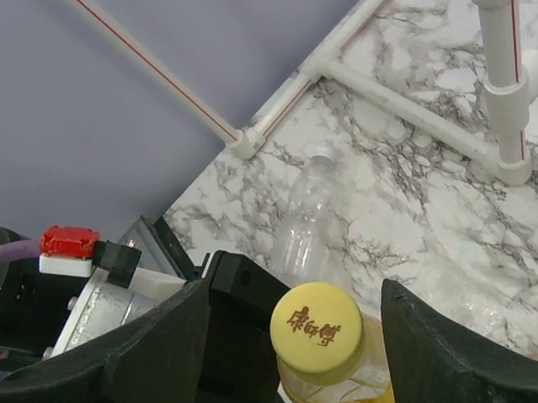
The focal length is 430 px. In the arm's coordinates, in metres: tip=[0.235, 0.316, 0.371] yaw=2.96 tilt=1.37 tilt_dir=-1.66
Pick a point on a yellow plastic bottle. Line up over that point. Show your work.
Yellow plastic bottle: pixel (330, 346)
Going straight down, the gripper lands at: (465, 398)
Error right in the picture ≈ 0.014 m (measured in the arm's xy plane; from this camera angle, the point appears left of the landing spot)
Error up in the picture ≈ -0.021 m (measured in the arm's xy plane; from this camera angle, the point appears above the landing spot)
Picture right, in the arm's axes = (cos(yaw), sin(yaw)) = (cos(2.96), sin(2.96)) = (-0.984, 0.181)
Picture up, in the arm's axes = (-sin(yaw), cos(yaw)) = (-0.181, -0.984)
Move = error right × picture right + error up × picture up = 0.014 × (-0.984, 0.181) + (-0.021) × (-0.181, -0.984) = (-0.010, 0.023) m
Goal = tip + move = (0.235, 0.316) + (-0.010, 0.023) = (0.225, 0.339) m
Distance to move = √((-0.010)² + 0.023²) = 0.025 m
Lined up to begin with (within 0.02 m)? 0.025 ≥ 0.02, so no
